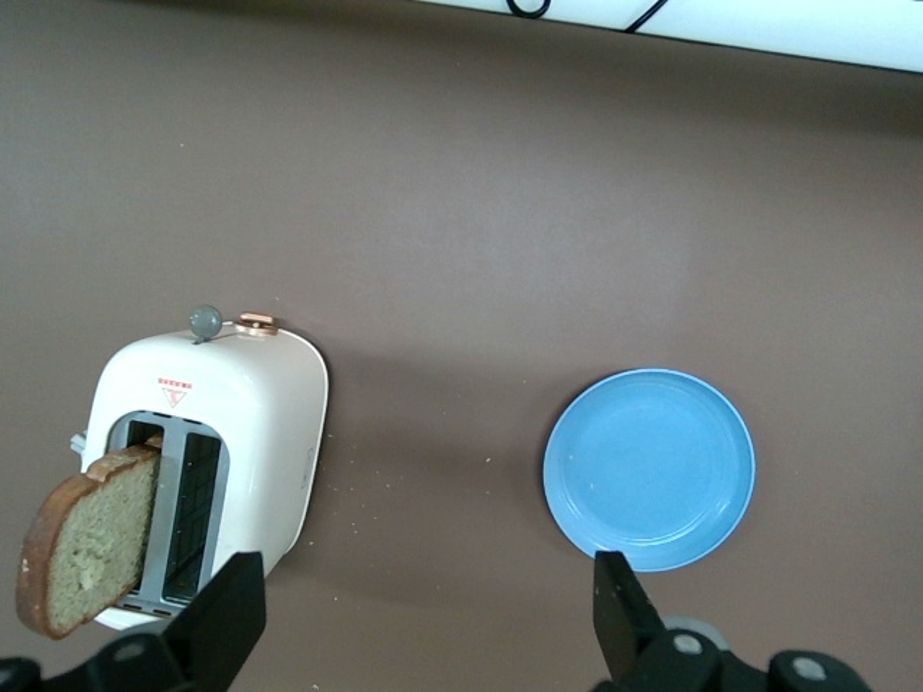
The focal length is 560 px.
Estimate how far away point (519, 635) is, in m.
0.568
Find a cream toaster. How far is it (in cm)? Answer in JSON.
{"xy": [253, 433], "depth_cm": 38.8}
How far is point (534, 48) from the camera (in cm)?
51.1
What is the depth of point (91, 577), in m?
0.356
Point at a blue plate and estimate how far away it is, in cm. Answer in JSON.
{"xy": [649, 469], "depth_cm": 54.2}
